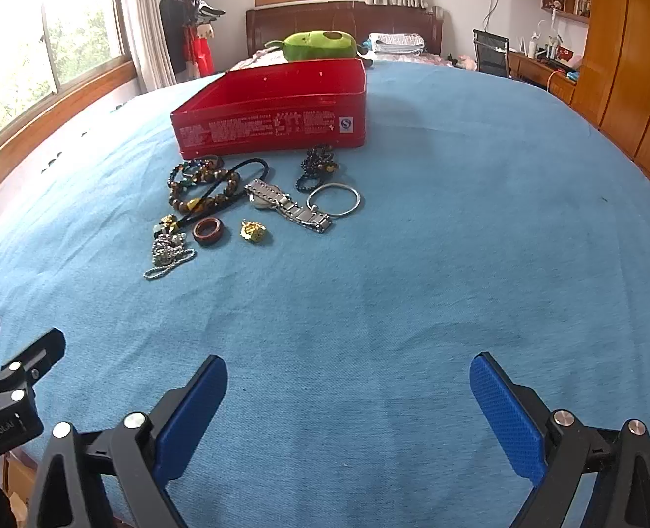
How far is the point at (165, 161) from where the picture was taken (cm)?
36.4cm

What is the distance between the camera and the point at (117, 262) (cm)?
24.6cm

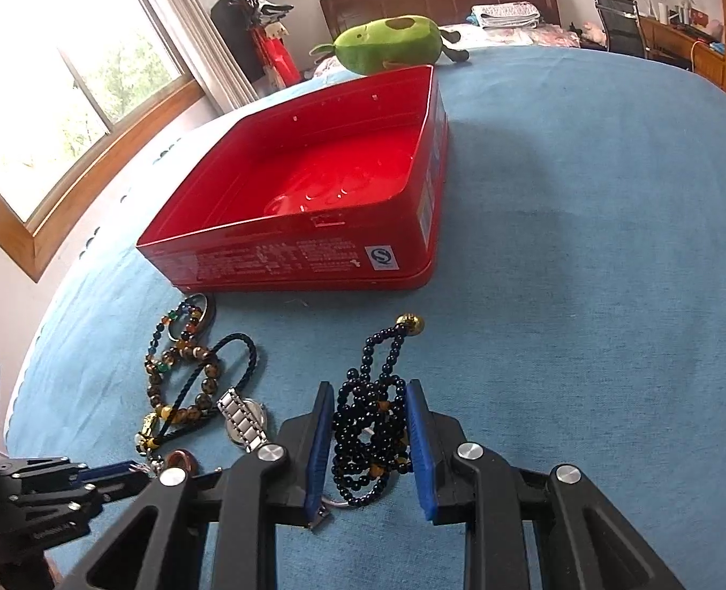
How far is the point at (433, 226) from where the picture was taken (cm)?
20.5cm

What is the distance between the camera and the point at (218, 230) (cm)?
19.4cm

